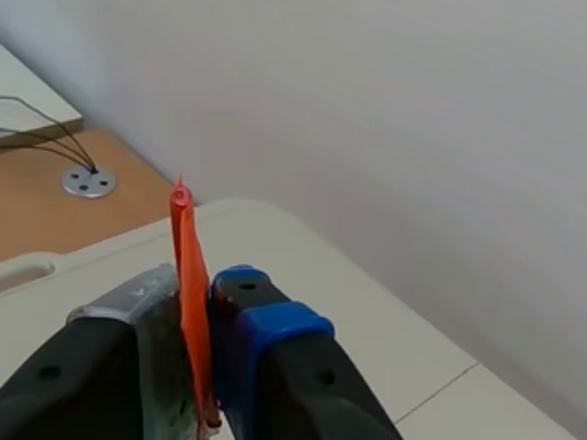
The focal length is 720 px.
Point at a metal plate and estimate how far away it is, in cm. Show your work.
Pixel: (87, 184)
Edges: (63, 181), (114, 181)
Apparent span = 114 − 63 = 51 px
Actual span ≈ 7.1 cm
Depth = focal length × actual span / apparent span = 720 × 7.1 / 51 = 100.2 cm
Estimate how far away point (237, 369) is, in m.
0.11
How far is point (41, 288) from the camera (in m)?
0.55
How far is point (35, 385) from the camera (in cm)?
8.6
